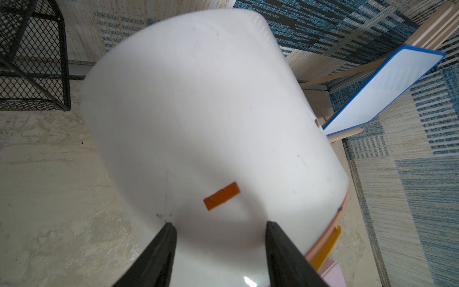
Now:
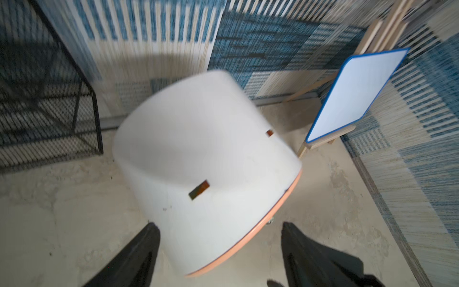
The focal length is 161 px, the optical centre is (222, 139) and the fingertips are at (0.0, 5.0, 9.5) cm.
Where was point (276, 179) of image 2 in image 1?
[328, 191]
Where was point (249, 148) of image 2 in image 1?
[295, 140]
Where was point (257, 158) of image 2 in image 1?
[304, 156]
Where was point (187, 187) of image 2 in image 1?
[202, 188]
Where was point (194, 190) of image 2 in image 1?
[215, 196]
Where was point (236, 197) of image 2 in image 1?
[279, 214]
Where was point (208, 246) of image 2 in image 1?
[222, 279]
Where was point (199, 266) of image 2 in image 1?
out of view
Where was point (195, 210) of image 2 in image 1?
[212, 225]
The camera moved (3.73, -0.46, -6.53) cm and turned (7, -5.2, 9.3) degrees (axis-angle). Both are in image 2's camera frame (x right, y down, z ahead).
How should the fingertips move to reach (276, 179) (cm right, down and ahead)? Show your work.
Match in image 1: (328, 191)
Lens distortion: small
Without the rotation = (328, 191) rotated by (-7, 5.2, -9.3) degrees = (366, 197)
Parallax in x = 366 − 276 = 90 px
Pixels from centre = 366 − 222 = 144 px
Depth = (focal length × move right − pixels from centre × move ahead) / parallax = (161 × 3.73 − 144 × (-6.53)) / 90 = (600.53 − (-940.32)) / 90 = 1540.85 / 90 = 17.1 cm
Right of the camera ≈ 5.9 cm
Down from the camera ≈ 4.0 cm
Offset = (right, down, depth) − fingertips = (5.9, 4.0, 17.1) − (0.0, 5.0, 9.5) = (5.9, -1.0, 7.6) cm
Would closing now pinch that exact spot? no
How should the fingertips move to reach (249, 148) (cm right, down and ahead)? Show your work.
Match in image 1: (295, 140)
Lens distortion: small
Without the rotation = (295, 140) rotated by (-7, 5.2, -9.3) degrees = (314, 147)
Parallax in x = 314 − 249 = 65 px
Pixels from centre = 314 − 222 = 92 px
Depth = (focal length × move right − pixels from centre × move ahead) / parallax = (161 × 3.73 − 92 × (-6.53)) / 65 = (600.53 − (-600.76)) / 65 = 1201.29 / 65 = 18.5 cm
Right of the camera = (x − centre x) × depth / focal length = (249 − 222) × 18.5 / 161 = 3.1 cm
Down from the camera = (y − centre y) × depth / focal length = (148 − 139) × 18.5 / 161 = 1.0 cm
Offset = (right, down, depth) − fingertips = (3.1, 1.0, 18.5) − (0.0, 5.0, 9.5) = (3.1, -4.0, 9.0) cm
Would closing now pinch that exact spot? no
